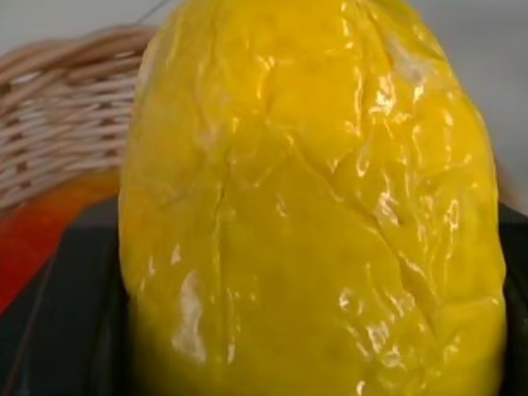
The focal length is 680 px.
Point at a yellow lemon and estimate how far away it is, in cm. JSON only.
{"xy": [312, 261], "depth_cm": 6.2}
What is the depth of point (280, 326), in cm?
6.1
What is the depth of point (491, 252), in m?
0.069
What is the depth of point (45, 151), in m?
0.238
